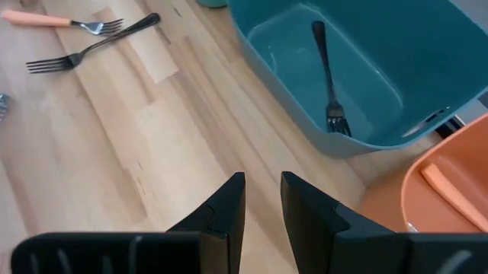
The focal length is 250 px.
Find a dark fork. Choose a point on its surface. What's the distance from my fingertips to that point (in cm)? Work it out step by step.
Where the fingertips would meet: pixel (266, 180), depth ~ 10.9 cm
Dark fork: pixel (65, 63), depth ~ 37.8 cm
Ahead = object depth - fingertip depth = 37.8 - 10.9 = 26.9 cm
Right of the fingertips ~ -28.3 cm
Down from the fingertips ~ -13.4 cm
Straight-line distance = sqrt(ahead**2 + right**2 + down**2) = sqrt(26.9**2 + (-28.3)**2 + (-13.4)**2) = 41.3 cm
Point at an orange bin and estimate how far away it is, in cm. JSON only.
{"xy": [431, 197], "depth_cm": 30.5}
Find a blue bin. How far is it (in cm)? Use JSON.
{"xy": [407, 45], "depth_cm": 30.8}
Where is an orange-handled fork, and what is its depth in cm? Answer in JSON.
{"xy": [17, 17], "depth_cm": 39.7}
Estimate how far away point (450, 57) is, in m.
0.27
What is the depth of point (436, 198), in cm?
30.5
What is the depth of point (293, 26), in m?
0.39
